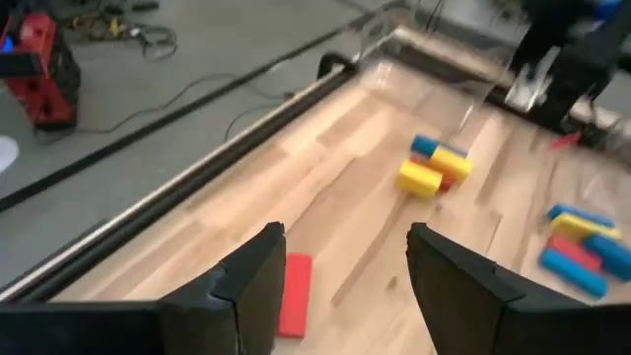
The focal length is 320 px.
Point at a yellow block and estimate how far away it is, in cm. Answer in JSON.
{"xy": [419, 178], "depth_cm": 45.9}
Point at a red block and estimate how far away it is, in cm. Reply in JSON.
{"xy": [559, 243], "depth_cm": 43.6}
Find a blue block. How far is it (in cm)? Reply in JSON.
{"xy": [555, 261], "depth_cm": 41.2}
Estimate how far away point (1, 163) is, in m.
1.439
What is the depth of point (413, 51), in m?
0.750
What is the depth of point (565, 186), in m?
0.529
